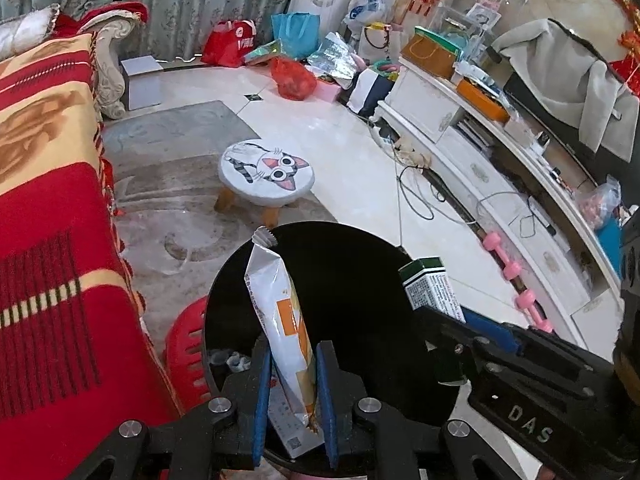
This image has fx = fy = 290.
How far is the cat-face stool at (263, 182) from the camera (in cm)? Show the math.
Actual size ≈ 24.5 cm
Endpoints: (217, 168), (306, 195)
Size in the image = √((306 - 217)² + (195 - 168)²) = 93 px
Depth = focal length × actual size / size in the image = 290 × 24.5 / 93 = 76.4 cm
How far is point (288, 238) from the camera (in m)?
0.237
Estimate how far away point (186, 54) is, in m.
1.481
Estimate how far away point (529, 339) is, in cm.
13.0
